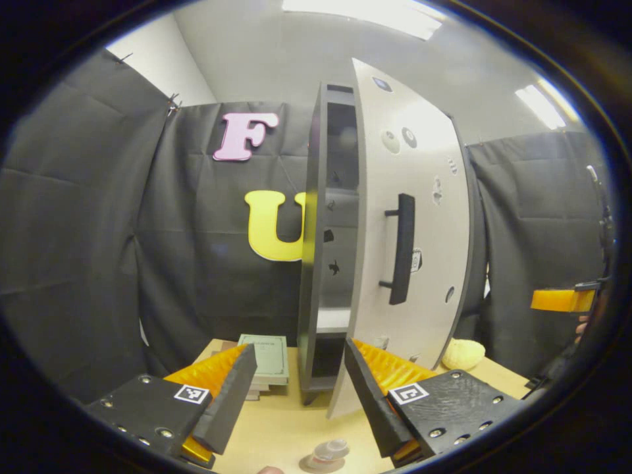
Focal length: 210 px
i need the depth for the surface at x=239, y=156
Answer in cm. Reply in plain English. The distance between the lens and the surface at x=239, y=156 is 87.7 centimetres.
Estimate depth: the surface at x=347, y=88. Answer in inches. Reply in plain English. Seen from the camera, the surface at x=347, y=88 lies at a depth of 16.3 inches.
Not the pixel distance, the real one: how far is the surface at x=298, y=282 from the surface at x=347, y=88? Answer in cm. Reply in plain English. The surface at x=298, y=282 and the surface at x=347, y=88 sit about 81.3 centimetres from each other.
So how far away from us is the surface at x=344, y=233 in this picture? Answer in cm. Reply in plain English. The camera sees the surface at x=344, y=233 at a depth of 71.6 centimetres.
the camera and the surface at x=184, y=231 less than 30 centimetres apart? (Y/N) N.
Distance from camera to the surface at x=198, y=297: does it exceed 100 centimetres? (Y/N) N.
